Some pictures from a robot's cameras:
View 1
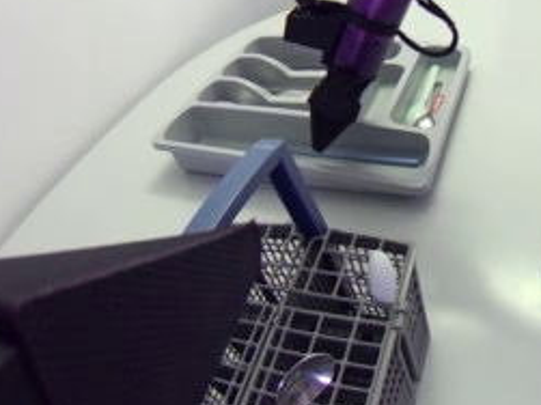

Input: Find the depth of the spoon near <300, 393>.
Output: From the lens, the spoon near <300, 393> is about 22.8 cm away.
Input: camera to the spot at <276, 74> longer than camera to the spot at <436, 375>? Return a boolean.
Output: True
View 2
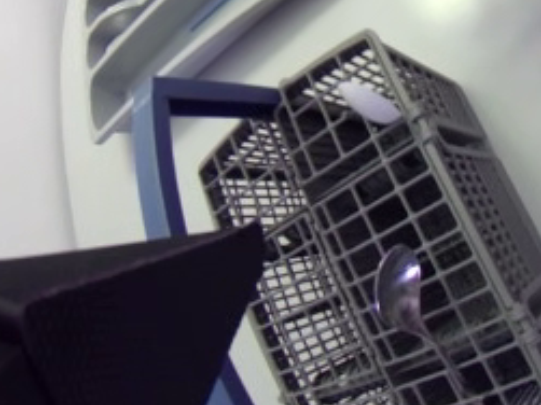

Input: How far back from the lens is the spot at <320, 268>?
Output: The spot at <320, 268> lies at roughly 25.3 cm from the camera.
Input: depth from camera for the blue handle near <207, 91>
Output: The z-distance from the camera to the blue handle near <207, 91> is 22.3 cm.
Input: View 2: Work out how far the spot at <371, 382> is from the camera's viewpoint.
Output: Looking through the camera, the spot at <371, 382> is about 23.3 cm away.
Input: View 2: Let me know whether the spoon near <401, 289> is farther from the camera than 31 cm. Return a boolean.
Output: False
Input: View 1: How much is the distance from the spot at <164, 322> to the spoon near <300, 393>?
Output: The distance from the spot at <164, 322> to the spoon near <300, 393> is 17.0 cm.
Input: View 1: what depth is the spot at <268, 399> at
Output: The spot at <268, 399> appears at a camera distance of 26.4 cm.
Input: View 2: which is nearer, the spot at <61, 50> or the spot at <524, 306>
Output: Checking the spot at <61, 50> against the spot at <524, 306>, the one with less depth is the spot at <524, 306>.
